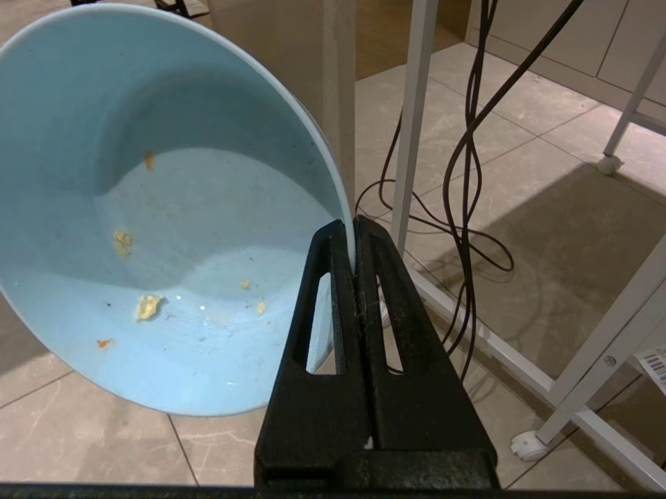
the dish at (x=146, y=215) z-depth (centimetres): 17.1
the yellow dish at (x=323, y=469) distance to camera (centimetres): No yellow dish visible
